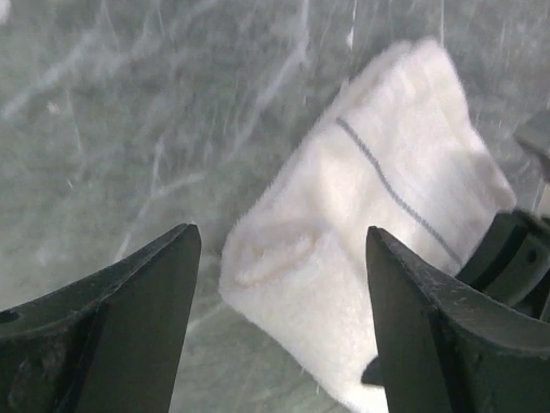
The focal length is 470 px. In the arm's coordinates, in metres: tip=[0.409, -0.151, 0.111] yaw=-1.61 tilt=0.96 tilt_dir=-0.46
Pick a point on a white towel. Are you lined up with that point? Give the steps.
White towel: pixel (391, 169)
Going straight down, the gripper lands at: (185, 205)
Gap right in the image ≈ 0.119 m
Gap up in the image ≈ 0.019 m
Image right, in the arm's axes = (cos(yaw), sin(yaw)) = (cos(-1.61), sin(-1.61)) = (-0.039, -0.999)
Image up, in the arm's axes = (-sin(yaw), cos(yaw)) = (0.999, -0.039)
Move = gap right × image right + gap up × image up = 0.119 × (-0.039, -0.999) + 0.019 × (0.999, -0.039) = (0.014, -0.120) m
New position = tip + move = (0.409, -0.151) + (0.014, -0.120) = (0.423, -0.271) m
Length of the move = √(0.014² + (-0.120)²) = 0.121 m
Lined up (within 0.02 m)? 0.121 ≥ 0.02, so no
